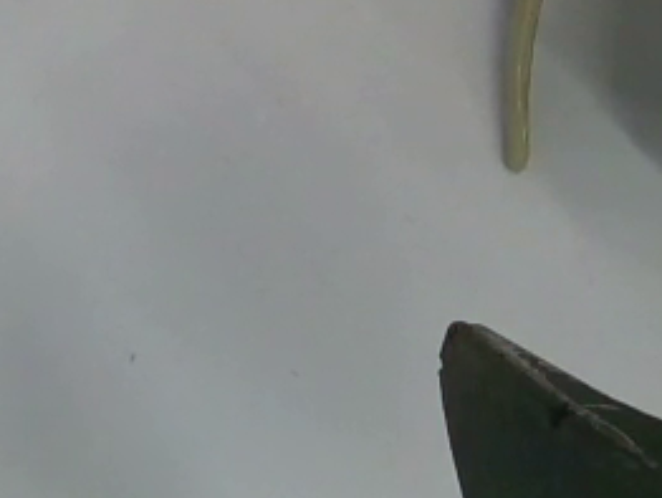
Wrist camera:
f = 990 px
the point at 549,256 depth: 34 cm
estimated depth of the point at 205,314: 34 cm
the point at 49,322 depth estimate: 33 cm
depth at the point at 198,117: 33 cm
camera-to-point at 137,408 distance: 34 cm
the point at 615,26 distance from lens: 34 cm
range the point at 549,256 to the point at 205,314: 11 cm
